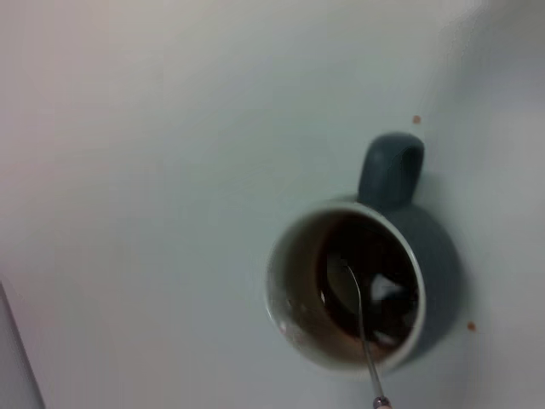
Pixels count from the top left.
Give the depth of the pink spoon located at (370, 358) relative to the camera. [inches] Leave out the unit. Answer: 10.5
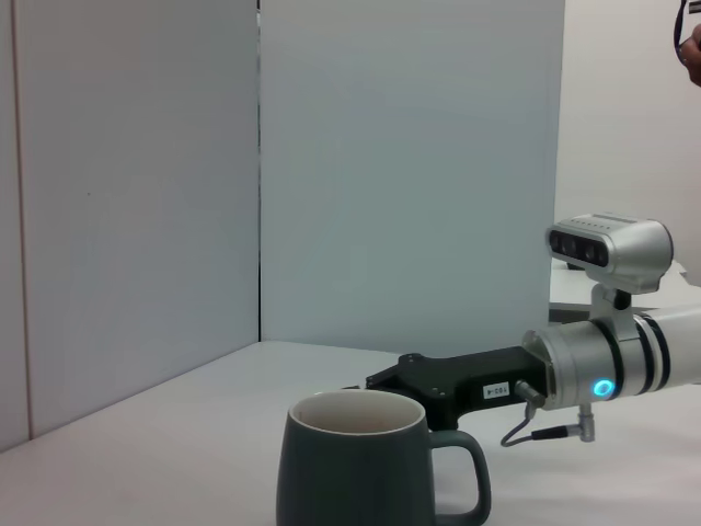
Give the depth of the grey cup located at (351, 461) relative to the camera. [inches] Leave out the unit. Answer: 12.7
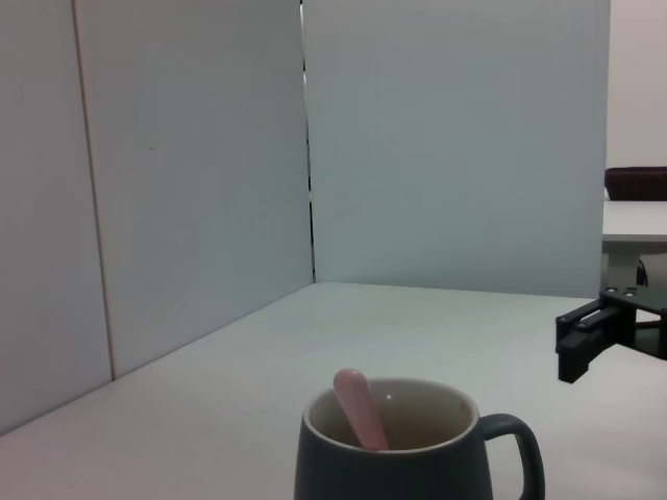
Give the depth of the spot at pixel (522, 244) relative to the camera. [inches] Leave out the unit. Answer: 32.1
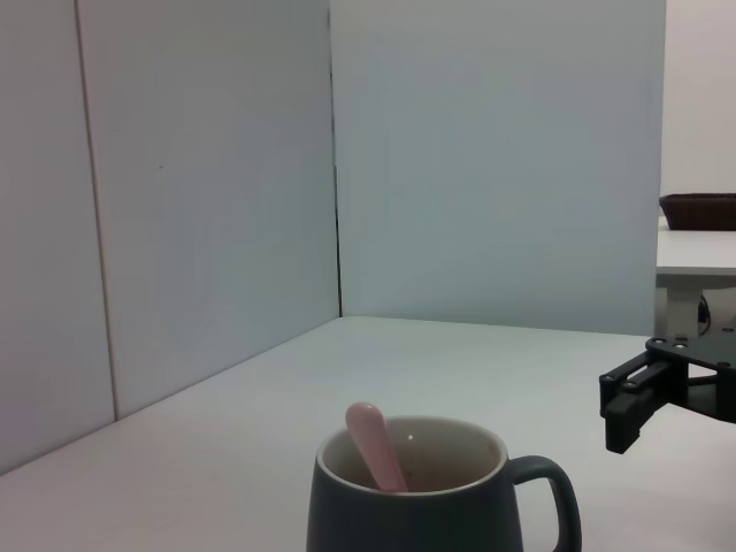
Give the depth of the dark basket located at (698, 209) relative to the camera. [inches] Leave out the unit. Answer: 83.2
